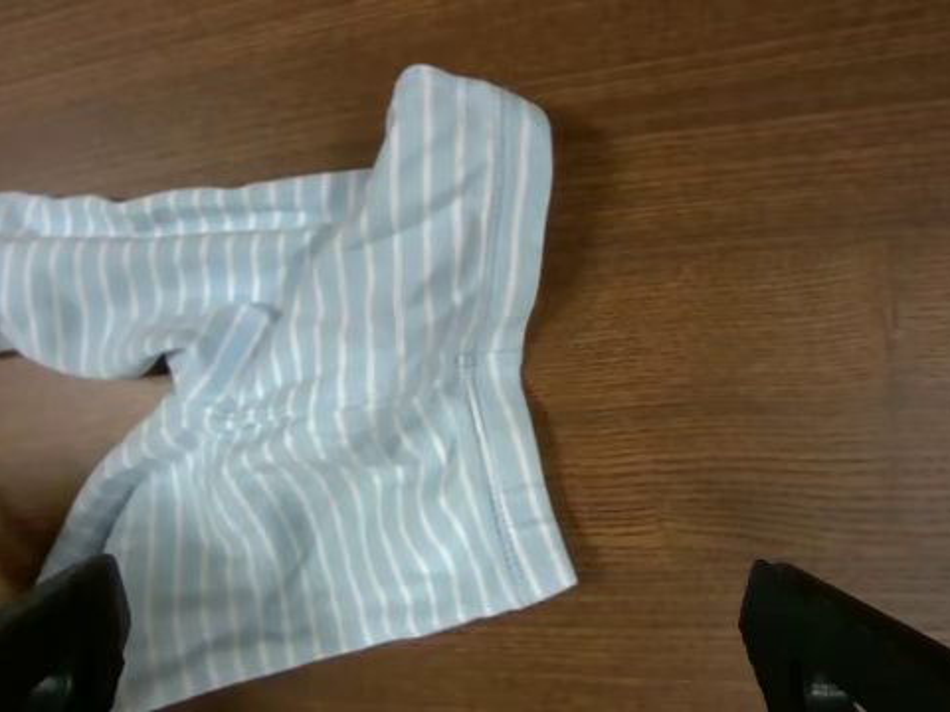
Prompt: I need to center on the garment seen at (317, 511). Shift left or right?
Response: left

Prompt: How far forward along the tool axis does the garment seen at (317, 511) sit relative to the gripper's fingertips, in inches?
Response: 5.0 inches

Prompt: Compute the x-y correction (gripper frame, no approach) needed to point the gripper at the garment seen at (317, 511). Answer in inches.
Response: 2.0 inches left, 3.4 inches down

